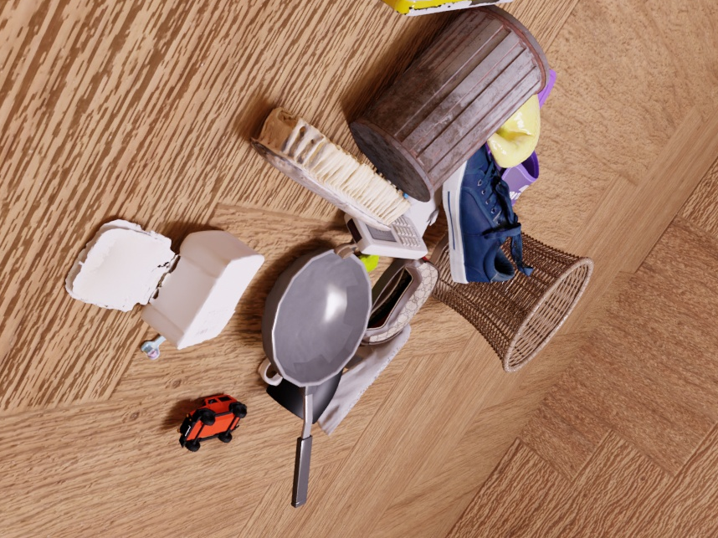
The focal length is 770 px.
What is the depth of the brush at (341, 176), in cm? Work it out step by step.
Edges: (262, 124), (396, 220)
Actual size across the view ≈ 17.6 cm
Size in pixels = √((396 − 262)² + (220 − 124)²) = 165 px
Depth = focal length × actual size / size in pixels = 770 × 17.6 / 165 = 82.1 cm
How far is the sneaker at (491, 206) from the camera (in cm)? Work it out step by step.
Edges: (473, 154), (508, 280)
Actual size across the view ≈ 18.4 cm
Size in pixels = √((508 − 473)² + (280 − 154)²) = 131 px
Depth = focal length × actual size / size in pixels = 770 × 18.4 / 131 = 108.2 cm
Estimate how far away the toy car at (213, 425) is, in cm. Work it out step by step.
Edges: (227, 394), (193, 451)
Actual size across the view ≈ 8.4 cm
Size in pixels = √((227 − 193)² + (451 − 394)²) = 66 px
Depth = focal length × actual size / size in pixels = 770 × 8.4 / 66 = 98.0 cm
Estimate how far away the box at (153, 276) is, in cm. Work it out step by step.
Edges: (94, 236), (237, 306)
Actual size across the view ≈ 15.1 cm
Size in pixels = √((237 − 94)² + (306 − 236)²) = 159 px
Depth = focal length × actual size / size in pixels = 770 × 15.1 / 159 = 73.1 cm
